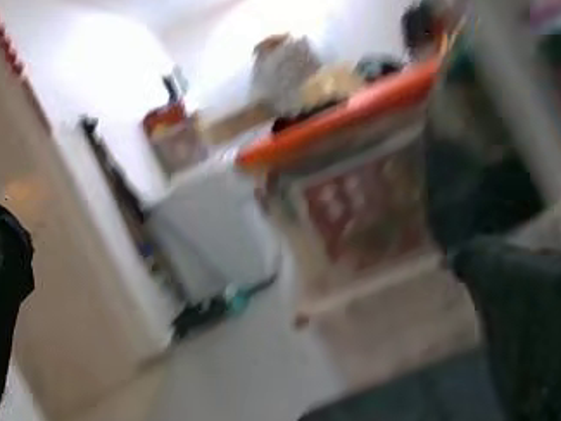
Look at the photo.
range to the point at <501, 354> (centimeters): 10
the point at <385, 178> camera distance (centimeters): 114
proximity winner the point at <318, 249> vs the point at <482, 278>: point at <482, 278>
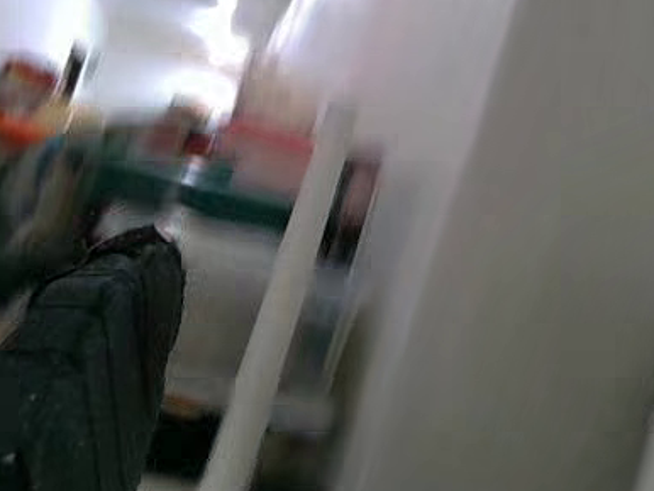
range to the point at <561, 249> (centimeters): 8
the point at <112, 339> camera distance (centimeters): 8
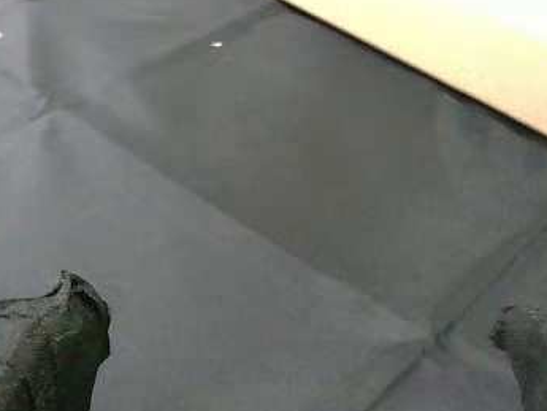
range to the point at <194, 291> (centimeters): 24
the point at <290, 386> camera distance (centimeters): 20
